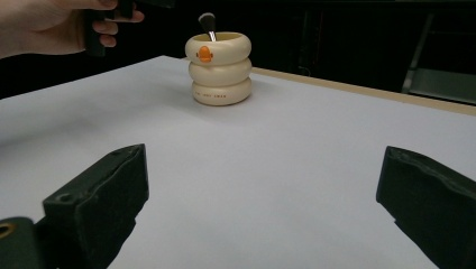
<question>For a two-finger grasp, how wide is the cup?</question>
<answer>Roughly 3.9 in.</answer>
<question>How far from the camera would you say the cup is?</question>
<answer>Roughly 14.1 in.</answer>
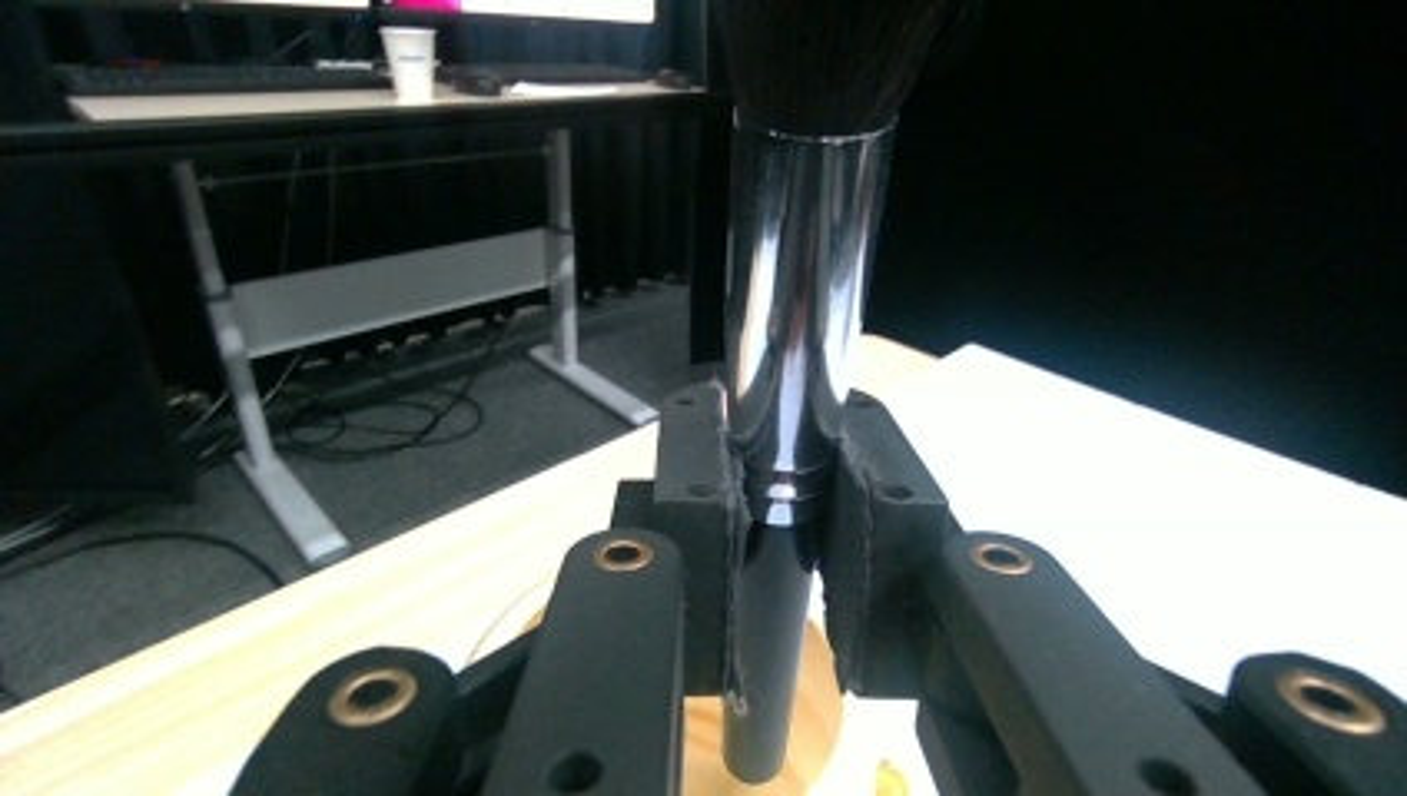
<question>For a two-finger grasp, how wide is the brush handle at x=808, y=180?</question>
<answer>Roughly 0.6 in.</answer>
<question>How far from the camera would you say the cup at x=406, y=41 is?</question>
<answer>Roughly 39.2 in.</answer>
